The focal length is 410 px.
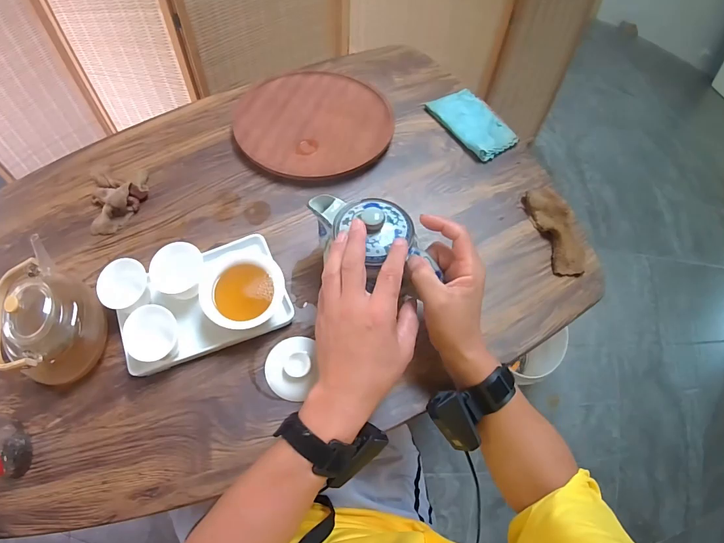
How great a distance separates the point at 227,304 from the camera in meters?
0.41

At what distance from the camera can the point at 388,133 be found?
588mm

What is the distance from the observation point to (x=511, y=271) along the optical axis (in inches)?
20.57

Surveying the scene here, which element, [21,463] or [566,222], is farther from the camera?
[566,222]

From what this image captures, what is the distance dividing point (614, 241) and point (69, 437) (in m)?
1.76

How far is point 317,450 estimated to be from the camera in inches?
12.42

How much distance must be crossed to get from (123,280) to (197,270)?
0.09 metres

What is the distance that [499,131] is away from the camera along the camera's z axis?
0.62 meters

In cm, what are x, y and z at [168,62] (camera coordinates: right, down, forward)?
(-48.6, -56.6, 88.1)

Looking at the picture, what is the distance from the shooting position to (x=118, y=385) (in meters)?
0.40

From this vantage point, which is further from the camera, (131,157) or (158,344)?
(131,157)

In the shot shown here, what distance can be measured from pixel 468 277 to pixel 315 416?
0.19 m

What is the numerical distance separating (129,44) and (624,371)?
1833mm

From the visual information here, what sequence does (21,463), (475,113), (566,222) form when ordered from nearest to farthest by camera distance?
(21,463) → (566,222) → (475,113)

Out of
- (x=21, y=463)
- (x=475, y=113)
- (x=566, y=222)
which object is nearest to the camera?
(x=21, y=463)

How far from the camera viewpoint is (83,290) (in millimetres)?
387

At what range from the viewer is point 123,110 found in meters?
1.11

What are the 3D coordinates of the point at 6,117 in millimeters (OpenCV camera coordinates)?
(-1208, -562, 921)

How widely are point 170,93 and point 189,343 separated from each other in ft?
2.90

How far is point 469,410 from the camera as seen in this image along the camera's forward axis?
379mm

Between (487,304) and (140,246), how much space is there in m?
0.46

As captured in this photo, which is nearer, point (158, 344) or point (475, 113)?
point (158, 344)

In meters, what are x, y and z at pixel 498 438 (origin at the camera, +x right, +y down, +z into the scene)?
(0.149, 0.167, 0.374)
